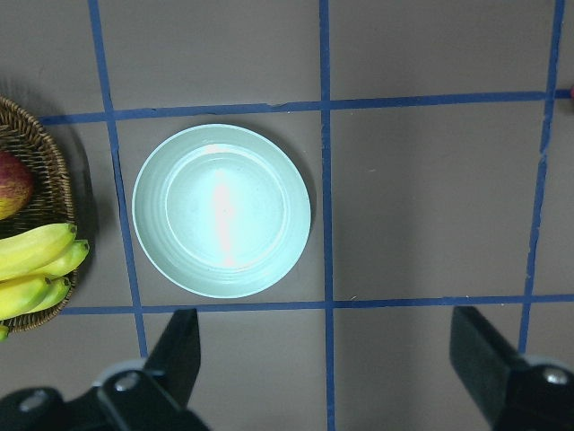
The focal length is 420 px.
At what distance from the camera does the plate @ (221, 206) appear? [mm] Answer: 478
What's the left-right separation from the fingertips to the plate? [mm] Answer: left 101
